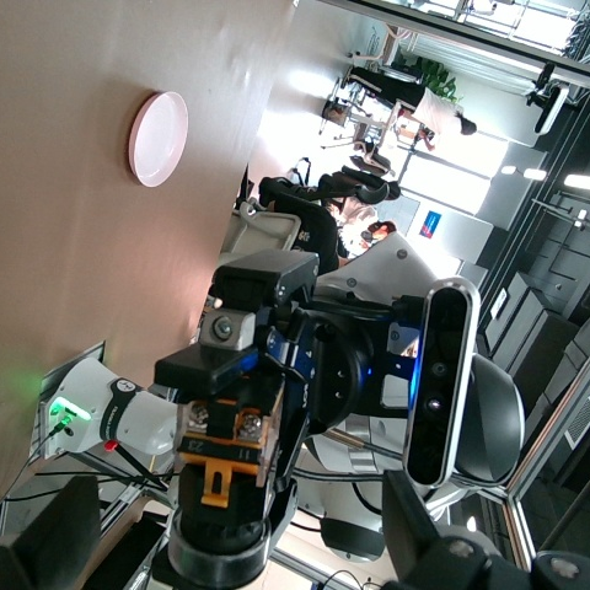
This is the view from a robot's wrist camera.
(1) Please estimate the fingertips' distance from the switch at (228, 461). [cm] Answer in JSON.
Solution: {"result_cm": 2.5}
